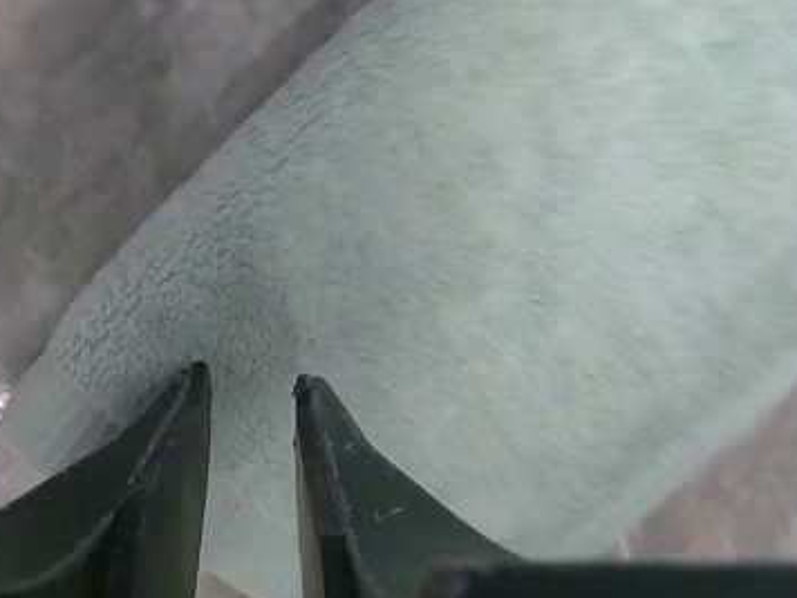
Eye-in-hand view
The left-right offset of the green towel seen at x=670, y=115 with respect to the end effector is 7.8 centimetres right.
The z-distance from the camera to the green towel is 16.5 centimetres.
